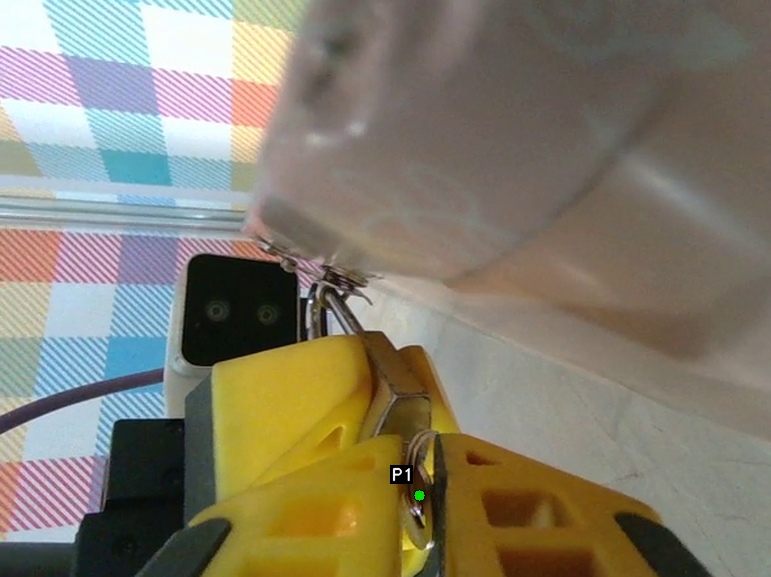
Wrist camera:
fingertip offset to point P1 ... left by 0.0 cm; down by 0.6 cm; back by 0.2 cm
